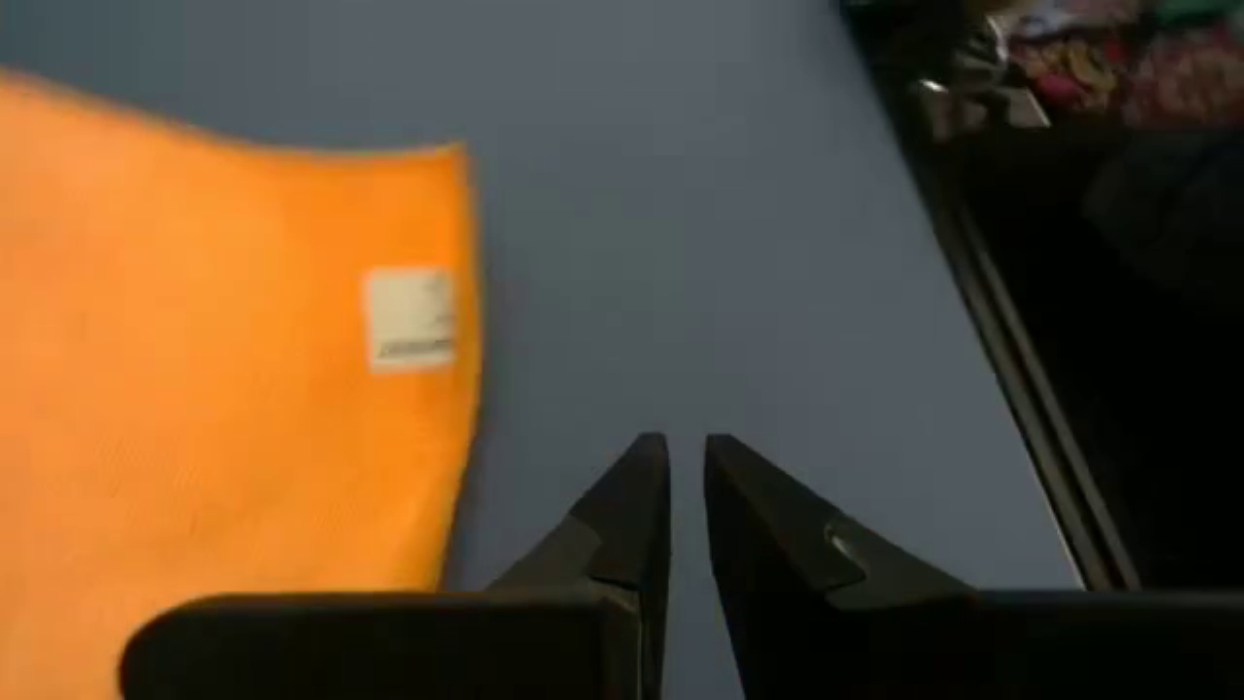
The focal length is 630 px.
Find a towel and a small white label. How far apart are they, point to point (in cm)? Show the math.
Towel: pixel (214, 370), depth ~ 15.5 cm
Small white label: pixel (413, 319), depth ~ 16.9 cm
Offset in the image plane ~ 4.7 cm
Depth offset = 16.9 - 15.5 = 1.4 cm
Total distance = sqrt(offset in the image plane**2 + depth offset**2) = sqrt(4.7**2 + 1.4**2) = 4.9 cm
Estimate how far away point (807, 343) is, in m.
0.21
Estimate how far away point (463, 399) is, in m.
0.17
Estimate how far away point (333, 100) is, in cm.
20.1
